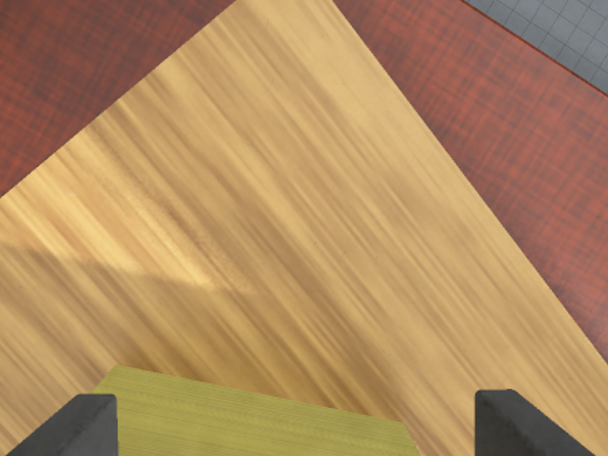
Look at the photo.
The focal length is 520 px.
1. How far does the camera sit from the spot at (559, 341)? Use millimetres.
About 231 mm.
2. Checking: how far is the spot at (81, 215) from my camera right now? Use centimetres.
About 21.4 cm.
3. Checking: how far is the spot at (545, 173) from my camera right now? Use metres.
About 0.224 m.
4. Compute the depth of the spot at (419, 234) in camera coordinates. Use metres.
About 0.223 m.
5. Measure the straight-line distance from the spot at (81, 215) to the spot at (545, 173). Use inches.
About 7.8 in.
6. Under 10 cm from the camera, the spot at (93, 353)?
No.
